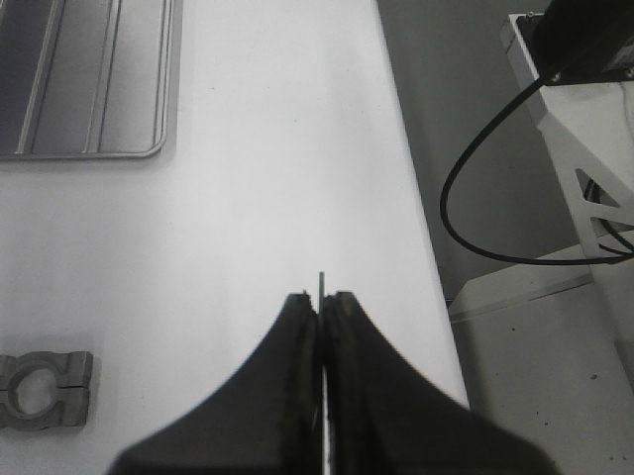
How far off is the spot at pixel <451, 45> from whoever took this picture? about 51.5 inches
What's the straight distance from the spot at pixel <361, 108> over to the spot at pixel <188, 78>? about 5.4 inches
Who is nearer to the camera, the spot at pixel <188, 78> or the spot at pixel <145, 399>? the spot at pixel <145, 399>
